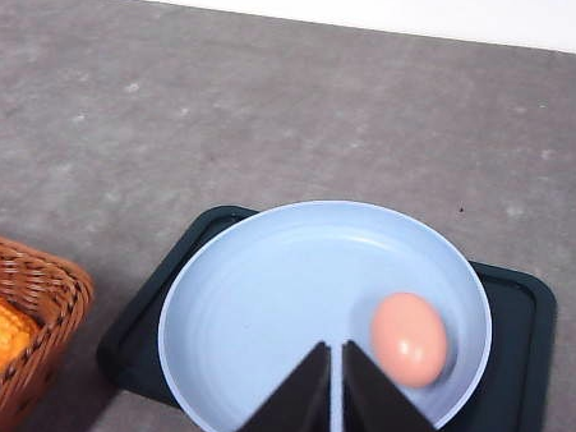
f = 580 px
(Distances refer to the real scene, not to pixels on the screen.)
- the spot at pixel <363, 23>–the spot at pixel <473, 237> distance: 38 centimeters
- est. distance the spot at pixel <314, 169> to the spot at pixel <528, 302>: 22 centimeters
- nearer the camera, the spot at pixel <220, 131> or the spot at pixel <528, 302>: The spot at pixel <528, 302>
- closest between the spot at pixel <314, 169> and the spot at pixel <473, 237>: The spot at pixel <473, 237>
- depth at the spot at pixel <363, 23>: 71 centimeters
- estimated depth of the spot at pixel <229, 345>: 37 centimeters
